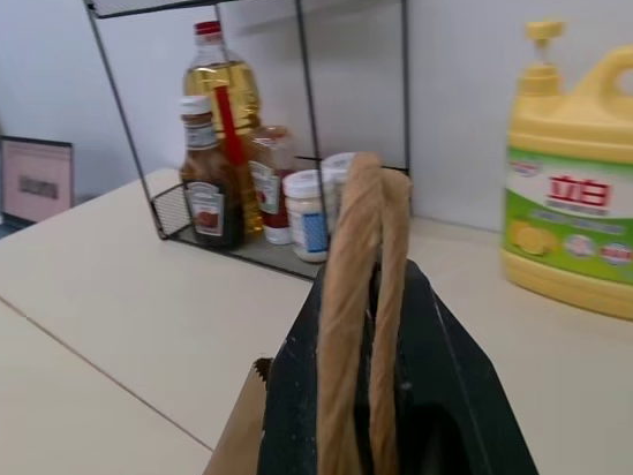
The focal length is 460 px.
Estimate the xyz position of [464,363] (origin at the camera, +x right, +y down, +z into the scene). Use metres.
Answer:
(0.021, 0.018, 0.067)

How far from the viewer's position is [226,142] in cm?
53.9

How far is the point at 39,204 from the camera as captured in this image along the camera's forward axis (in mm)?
1125

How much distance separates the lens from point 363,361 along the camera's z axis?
0.214ft

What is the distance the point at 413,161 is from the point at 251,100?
0.700 feet

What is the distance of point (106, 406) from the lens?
38.2 centimetres

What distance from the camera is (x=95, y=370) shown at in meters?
0.42

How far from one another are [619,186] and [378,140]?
0.29 metres

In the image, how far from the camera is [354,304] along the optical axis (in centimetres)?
6.2

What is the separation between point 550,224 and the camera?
394 millimetres

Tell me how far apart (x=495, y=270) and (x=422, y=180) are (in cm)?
14.5

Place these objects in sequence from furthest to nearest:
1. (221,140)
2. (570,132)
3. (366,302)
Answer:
1. (221,140)
2. (570,132)
3. (366,302)

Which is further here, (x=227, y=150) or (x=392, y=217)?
(x=227, y=150)

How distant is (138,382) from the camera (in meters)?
0.40

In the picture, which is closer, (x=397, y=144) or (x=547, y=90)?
(x=547, y=90)

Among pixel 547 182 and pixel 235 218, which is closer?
pixel 547 182

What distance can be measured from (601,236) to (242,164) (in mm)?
380

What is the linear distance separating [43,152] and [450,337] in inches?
49.49

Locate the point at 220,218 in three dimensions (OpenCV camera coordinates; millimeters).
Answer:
(-117, -23, 557)

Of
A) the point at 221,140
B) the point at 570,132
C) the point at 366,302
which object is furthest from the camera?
the point at 221,140

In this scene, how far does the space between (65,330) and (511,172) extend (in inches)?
18.72

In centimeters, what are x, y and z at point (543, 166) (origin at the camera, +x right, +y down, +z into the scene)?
(19.0, -5.9, 37.8)

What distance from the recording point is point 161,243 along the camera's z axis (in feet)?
2.06
